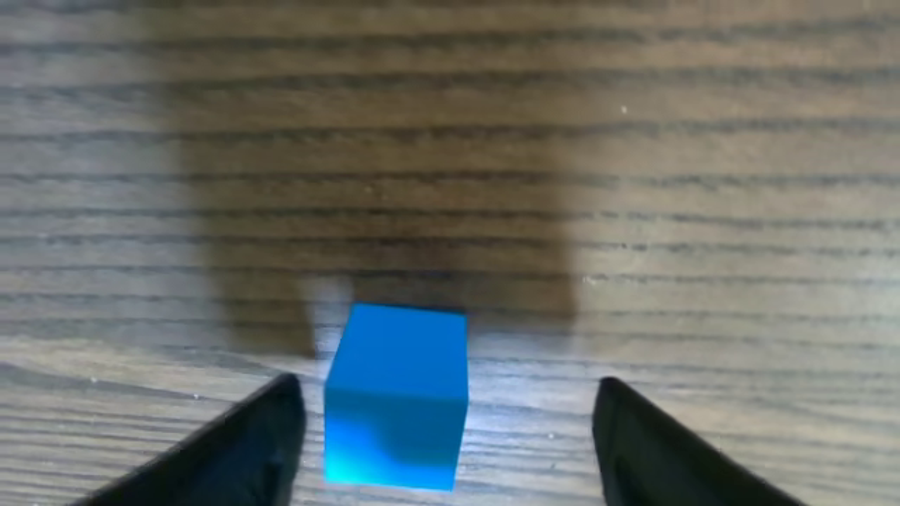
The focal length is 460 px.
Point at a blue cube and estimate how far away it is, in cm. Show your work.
Location: (398, 377)
Endpoints: (325, 391), (468, 401)
Size in pixels = √((468 − 325)² + (401 − 391)²) = 143 px
Physical size ≈ 2.5 cm
Distance from the camera = focal length × physical size / size in pixels = 460 × 2.5 / 143 = 8.0 cm
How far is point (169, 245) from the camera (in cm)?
10.3
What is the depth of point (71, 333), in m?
0.111
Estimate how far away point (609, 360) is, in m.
0.115
